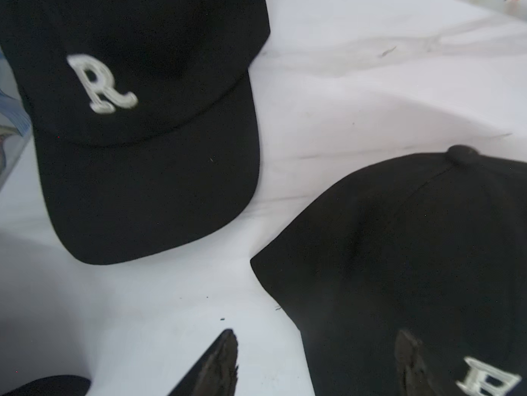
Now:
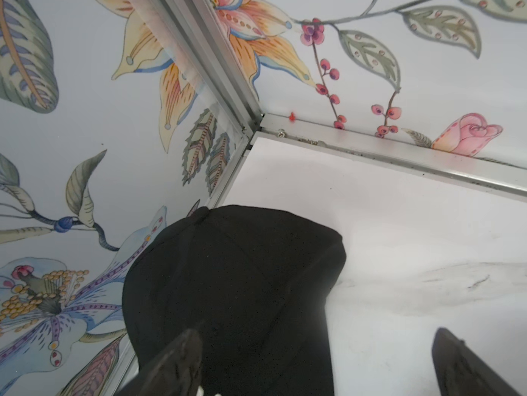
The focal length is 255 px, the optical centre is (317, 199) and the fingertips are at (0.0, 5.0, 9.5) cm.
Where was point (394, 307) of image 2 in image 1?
[314, 71]
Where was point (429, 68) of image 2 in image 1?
out of view
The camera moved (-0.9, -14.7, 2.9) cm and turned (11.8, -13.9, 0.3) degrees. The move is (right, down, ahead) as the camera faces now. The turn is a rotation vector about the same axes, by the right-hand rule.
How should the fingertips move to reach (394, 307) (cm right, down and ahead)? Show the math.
In image 1: (314, 71)
Lens distortion: small, but non-square pixels can throw off triangulation
Estimated depth ≈ 21.9 cm
Right of the camera ≈ 6.6 cm
Down from the camera ≈ 8.7 cm
From the fingertips = (right, down, depth) - fingertips = (6.6, 8.7, 21.9) - (0.0, 5.0, 9.5) = (6.6, 3.7, 12.4) cm
Between the fingers? no
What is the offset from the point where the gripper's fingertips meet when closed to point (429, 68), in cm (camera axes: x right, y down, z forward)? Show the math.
In image 1: out of view, so can't triangulate
Estimated depth ≈ 21.8 cm
Right of the camera ≈ 9.5 cm
Down from the camera ≈ -10.5 cm
From the fingertips = (right, down, depth) - fingertips = (9.5, -10.5, 21.8) - (0.0, 5.0, 9.5) = (9.5, -15.5, 12.3) cm
Between the fingers? no
